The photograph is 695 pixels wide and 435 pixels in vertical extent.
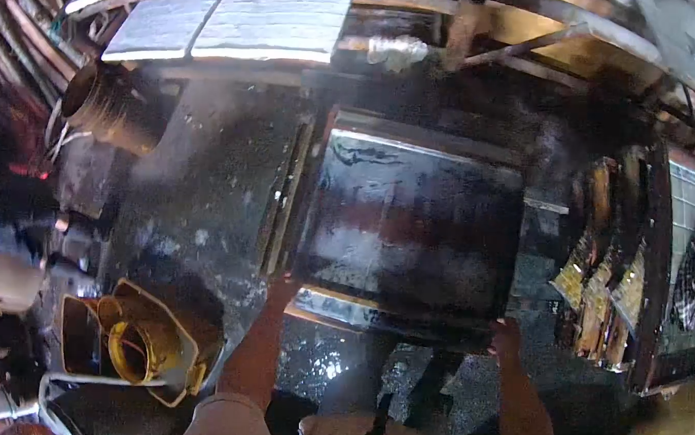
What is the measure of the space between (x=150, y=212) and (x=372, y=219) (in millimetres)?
1311

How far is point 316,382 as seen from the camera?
1295 mm

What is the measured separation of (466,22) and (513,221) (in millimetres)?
537

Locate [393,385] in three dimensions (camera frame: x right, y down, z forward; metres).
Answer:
(0.193, 0.724, 1.217)

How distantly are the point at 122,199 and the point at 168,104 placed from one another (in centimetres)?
60.6

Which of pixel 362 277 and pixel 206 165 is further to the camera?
pixel 206 165

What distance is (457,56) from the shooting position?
0.799m

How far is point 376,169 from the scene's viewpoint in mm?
771

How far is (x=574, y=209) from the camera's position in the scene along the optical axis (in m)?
1.170

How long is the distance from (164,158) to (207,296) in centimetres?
76.4

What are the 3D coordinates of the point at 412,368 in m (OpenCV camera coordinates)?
(0.268, 0.635, 1.201)

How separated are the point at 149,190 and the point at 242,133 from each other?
0.616 m

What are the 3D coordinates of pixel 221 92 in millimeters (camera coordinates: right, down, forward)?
(-683, -655, 1512)

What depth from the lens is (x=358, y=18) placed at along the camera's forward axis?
3.965 feet

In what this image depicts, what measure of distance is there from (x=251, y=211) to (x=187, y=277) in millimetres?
475

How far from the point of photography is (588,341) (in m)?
0.605

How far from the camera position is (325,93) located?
121.2 cm

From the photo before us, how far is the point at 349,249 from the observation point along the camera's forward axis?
0.739 m

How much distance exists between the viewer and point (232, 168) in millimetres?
1449
